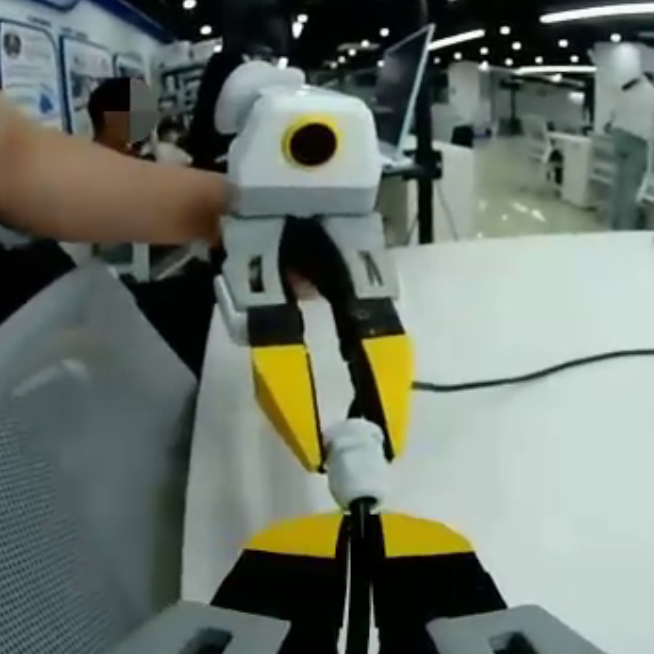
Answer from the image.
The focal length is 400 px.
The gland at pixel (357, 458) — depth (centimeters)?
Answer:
It's 12.3 cm away.
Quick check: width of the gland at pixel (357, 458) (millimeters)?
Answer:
It's about 20 mm across.
